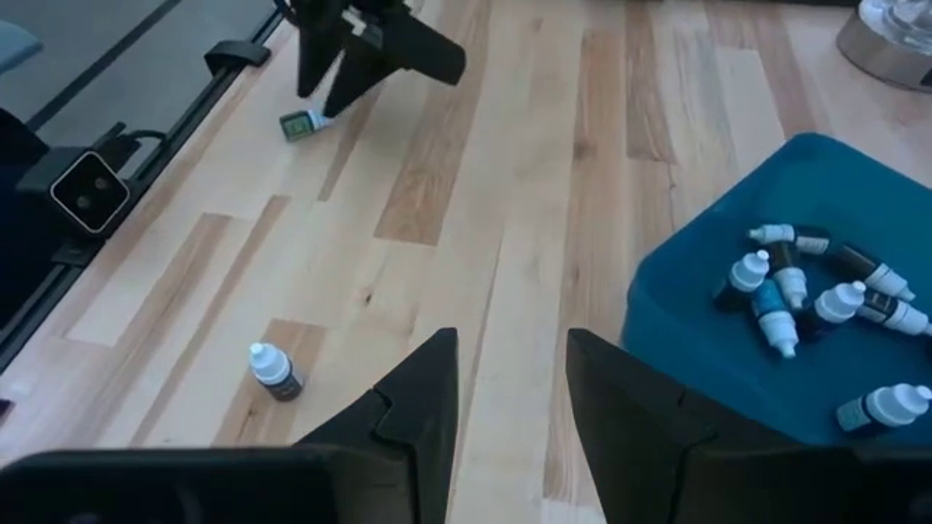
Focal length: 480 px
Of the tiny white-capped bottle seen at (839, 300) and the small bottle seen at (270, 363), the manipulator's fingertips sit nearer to the small bottle.
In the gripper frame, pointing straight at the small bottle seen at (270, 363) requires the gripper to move down.
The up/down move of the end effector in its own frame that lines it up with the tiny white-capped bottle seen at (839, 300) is 5.2 cm down.
